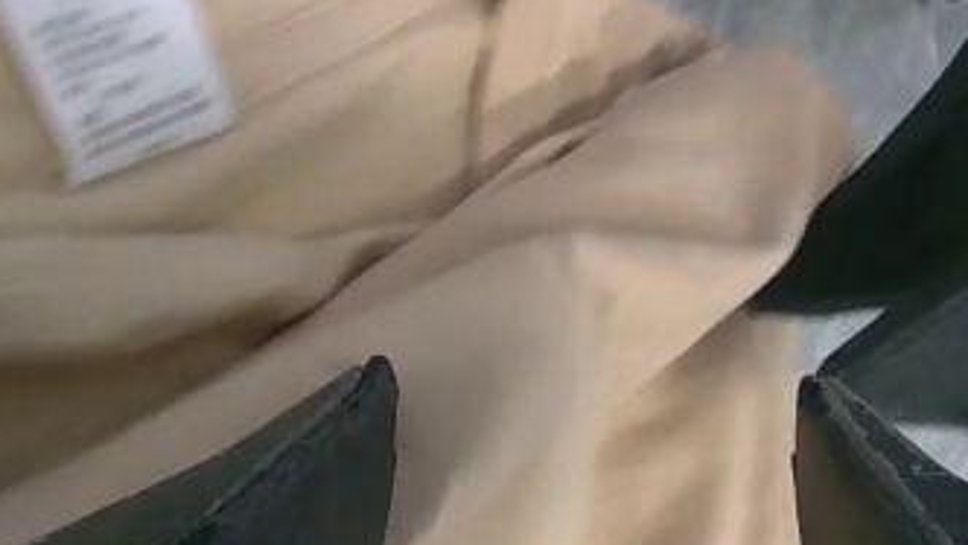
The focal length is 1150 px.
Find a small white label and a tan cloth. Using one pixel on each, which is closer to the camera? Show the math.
Small white label: pixel (121, 65), depth ≈ 18.2 cm
Tan cloth: pixel (497, 179), depth ≈ 25.1 cm
Comparison: 18.2 < 25.1
Closer: small white label
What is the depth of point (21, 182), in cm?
17.2
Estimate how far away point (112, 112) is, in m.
0.18
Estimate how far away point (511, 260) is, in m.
0.21
